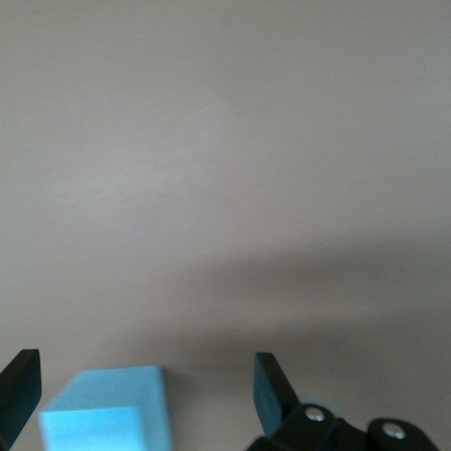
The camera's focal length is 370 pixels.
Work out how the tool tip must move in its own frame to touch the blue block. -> left: 2.5 centimeters; down: 4.8 centimeters; forward: 3.6 centimeters
